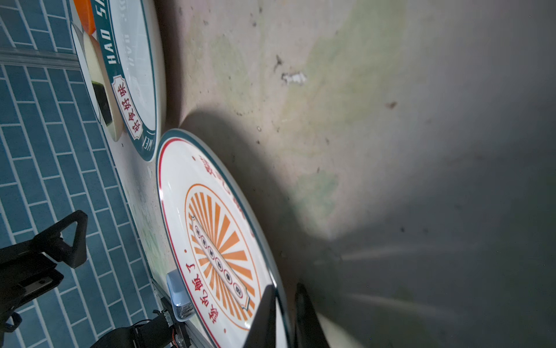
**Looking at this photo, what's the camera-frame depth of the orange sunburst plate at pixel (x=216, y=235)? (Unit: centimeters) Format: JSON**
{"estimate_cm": 14.4}

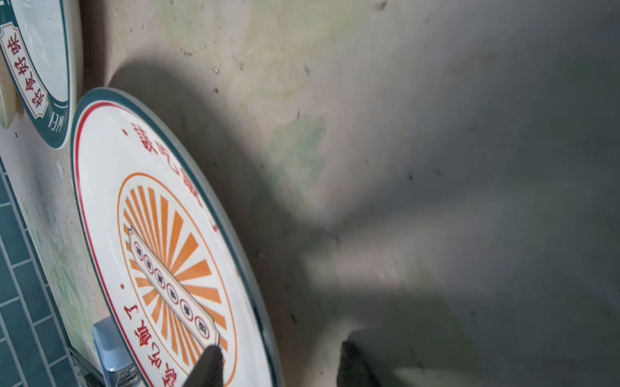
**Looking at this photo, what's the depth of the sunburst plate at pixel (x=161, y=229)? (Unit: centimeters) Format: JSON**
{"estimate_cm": 14.4}

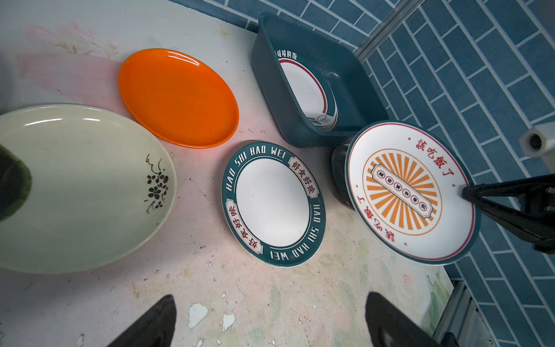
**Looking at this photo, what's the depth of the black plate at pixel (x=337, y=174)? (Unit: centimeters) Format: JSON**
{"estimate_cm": 40.1}

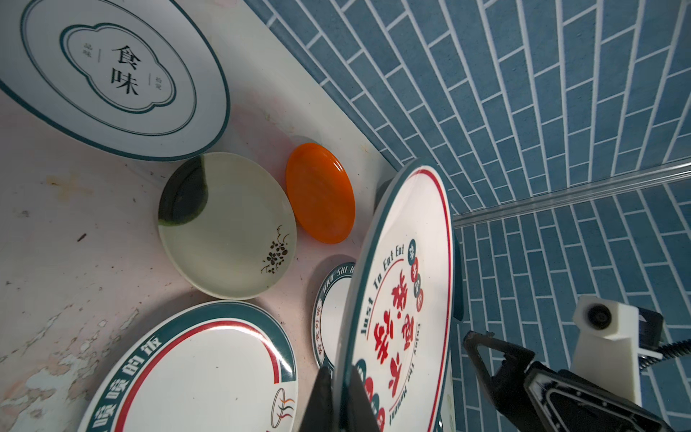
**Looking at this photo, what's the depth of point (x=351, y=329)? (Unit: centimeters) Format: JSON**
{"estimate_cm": 8.0}

